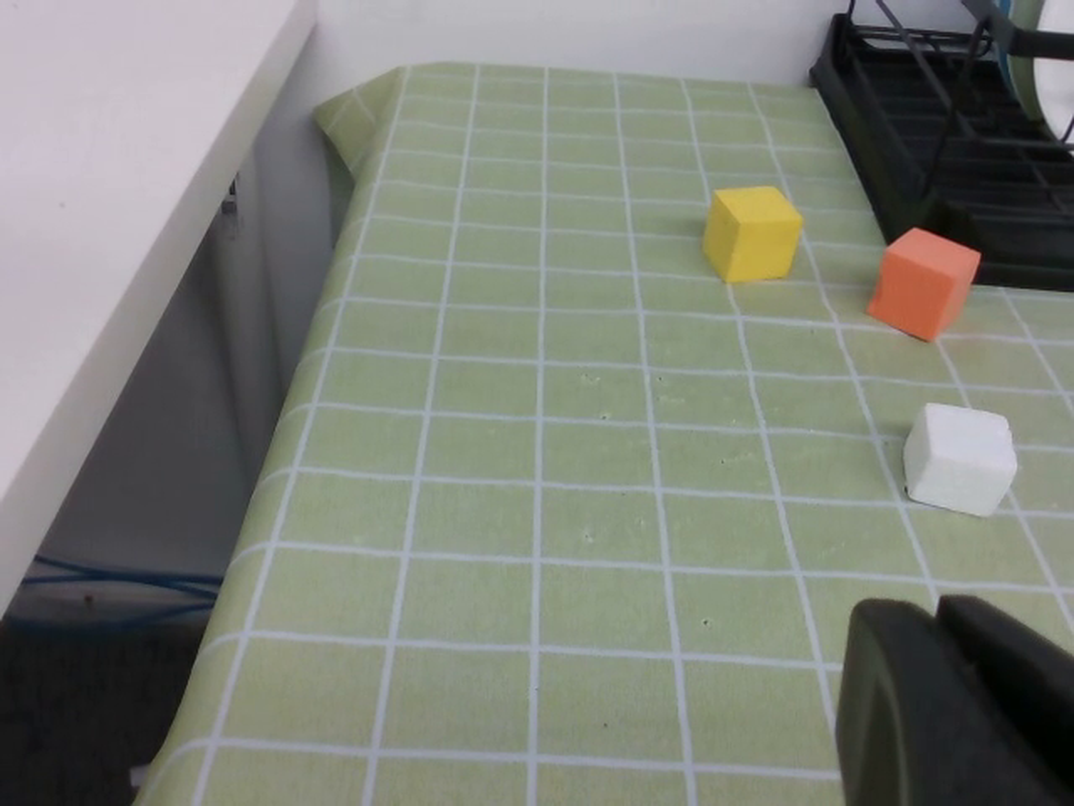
[request] If I flick the rack at pixel (x=975, y=160) sideways toward whichever left-or-right border of the image is farthest, does it go left or right?
[reply] Left
[request] With the least rotation, the arm should get the rack at pixel (x=975, y=160) off the edge of the image. Should the camera yaw left or right?
[reply] Left
